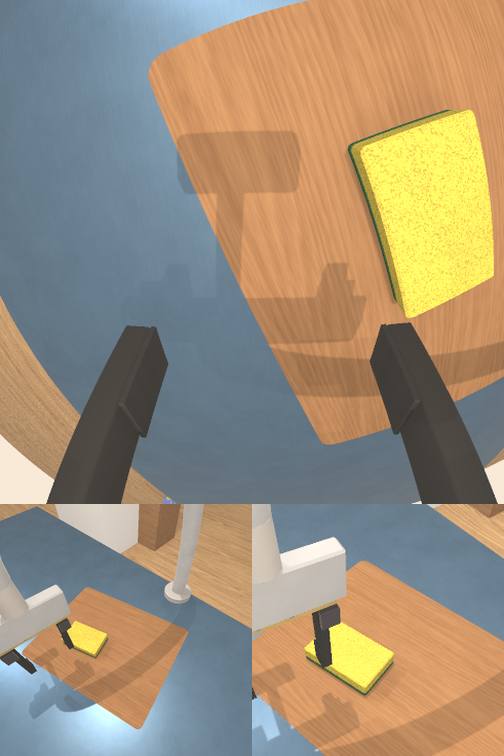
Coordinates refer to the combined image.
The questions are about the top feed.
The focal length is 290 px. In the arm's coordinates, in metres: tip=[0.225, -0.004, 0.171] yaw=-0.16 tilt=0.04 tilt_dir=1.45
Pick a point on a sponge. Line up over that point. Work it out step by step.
Sponge: pixel (429, 206)
Where the gripper would land: (267, 259)
Error right in the picture ~ 0.085 m
Error up in the picture ~ 0.042 m
Picture right, in the arm's axes = (cos(yaw), sin(yaw)) = (cos(-0.16), sin(-0.16)) = (0.987, -0.159)
Picture up, in the arm's axes = (-sin(yaw), cos(yaw)) = (0.159, 0.987)
Move = error right * picture right + error up * picture up = 0.085 * (0.987, -0.159) + 0.042 * (0.159, 0.987) = (0.091, 0.028) m
Target = tip + move = (0.225, -0.004) + (0.091, 0.028) = (0.316, 0.024) m
Distance to move = sqrt(0.091**2 + 0.028**2) = 0.095 m
Lined up before the move (within 0.02 m)? 0.095 >= 0.02, so no
